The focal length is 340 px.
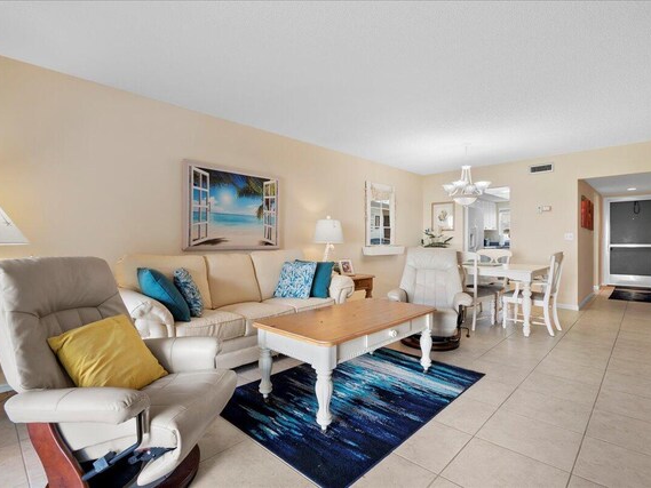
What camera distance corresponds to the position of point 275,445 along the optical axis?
6.12 ft

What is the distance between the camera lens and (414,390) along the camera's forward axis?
2540 mm

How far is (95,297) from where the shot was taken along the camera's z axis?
1807mm

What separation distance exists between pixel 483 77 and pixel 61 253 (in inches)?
149

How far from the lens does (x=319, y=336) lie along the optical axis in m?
2.08

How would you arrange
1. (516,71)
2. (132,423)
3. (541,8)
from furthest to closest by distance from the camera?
(516,71), (541,8), (132,423)

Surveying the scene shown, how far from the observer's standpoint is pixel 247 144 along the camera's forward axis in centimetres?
405

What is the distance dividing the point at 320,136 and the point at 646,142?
450cm

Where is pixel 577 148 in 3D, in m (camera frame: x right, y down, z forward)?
(3.71, -1.42, 5.15)

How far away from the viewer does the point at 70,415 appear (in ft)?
3.93

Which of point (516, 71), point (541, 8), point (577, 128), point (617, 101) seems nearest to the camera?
point (541, 8)

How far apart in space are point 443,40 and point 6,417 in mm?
3828

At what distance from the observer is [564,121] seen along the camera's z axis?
399cm

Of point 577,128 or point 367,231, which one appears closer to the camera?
point 577,128

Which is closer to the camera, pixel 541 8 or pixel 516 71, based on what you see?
pixel 541 8

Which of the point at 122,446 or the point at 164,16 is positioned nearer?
the point at 122,446

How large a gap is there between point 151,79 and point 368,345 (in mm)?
2797

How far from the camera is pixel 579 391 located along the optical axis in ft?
8.32

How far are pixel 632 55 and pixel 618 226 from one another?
7291 mm

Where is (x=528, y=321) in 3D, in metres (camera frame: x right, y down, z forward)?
(2.33, 0.90, 4.00)

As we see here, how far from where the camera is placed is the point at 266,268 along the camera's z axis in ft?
12.2

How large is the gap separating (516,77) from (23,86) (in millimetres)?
3934

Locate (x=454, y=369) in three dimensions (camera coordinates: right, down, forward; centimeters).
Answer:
(109, 107, 292)
